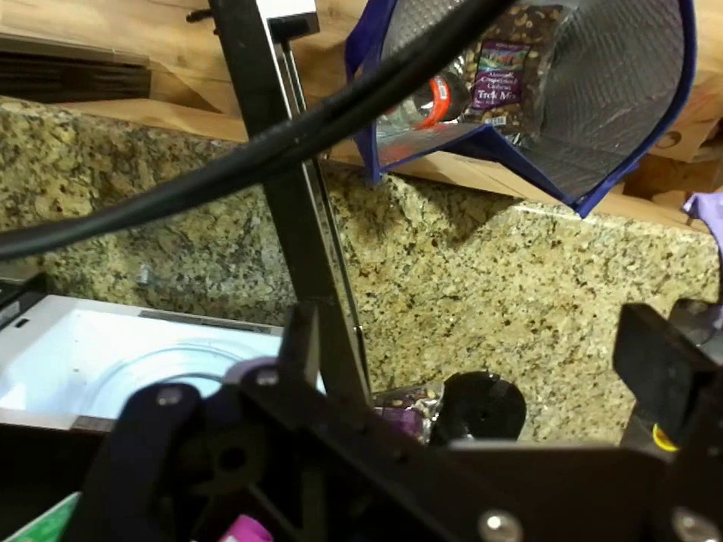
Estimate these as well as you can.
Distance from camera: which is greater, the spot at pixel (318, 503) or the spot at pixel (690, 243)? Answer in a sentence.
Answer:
My answer is the spot at pixel (690, 243).
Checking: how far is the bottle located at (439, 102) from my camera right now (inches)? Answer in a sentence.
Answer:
The camera is 29 inches from the bottle located at (439, 102).
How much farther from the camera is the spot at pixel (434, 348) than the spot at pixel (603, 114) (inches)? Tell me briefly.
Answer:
Around 5 inches, I think.
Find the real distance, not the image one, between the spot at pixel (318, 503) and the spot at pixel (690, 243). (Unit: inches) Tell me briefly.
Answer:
Straight line: 31 inches.
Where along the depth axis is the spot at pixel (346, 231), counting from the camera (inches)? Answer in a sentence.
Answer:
It's 28 inches away.
